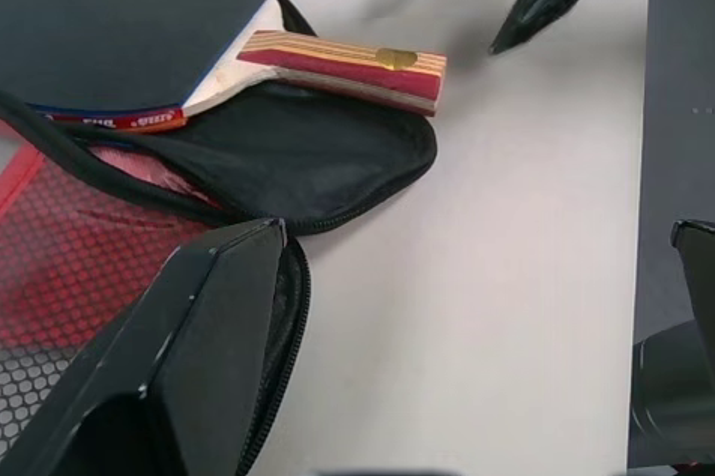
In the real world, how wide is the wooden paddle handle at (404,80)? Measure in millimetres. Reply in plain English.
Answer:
The span of the wooden paddle handle at (404,80) from edge to edge is 24 millimetres.
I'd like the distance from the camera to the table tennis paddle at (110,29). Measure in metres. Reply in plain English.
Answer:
The table tennis paddle at (110,29) lies at roughly 0.290 metres from the camera.
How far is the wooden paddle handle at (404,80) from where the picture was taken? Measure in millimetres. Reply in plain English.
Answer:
The wooden paddle handle at (404,80) is at a depth of 274 millimetres.
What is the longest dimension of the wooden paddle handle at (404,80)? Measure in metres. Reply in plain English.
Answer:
Taking its longest dimension, the wooden paddle handle at (404,80) measures about 0.099 metres.
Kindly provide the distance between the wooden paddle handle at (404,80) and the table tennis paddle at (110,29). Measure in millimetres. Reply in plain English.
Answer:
The wooden paddle handle at (404,80) and the table tennis paddle at (110,29) sit about 151 millimetres from each other.
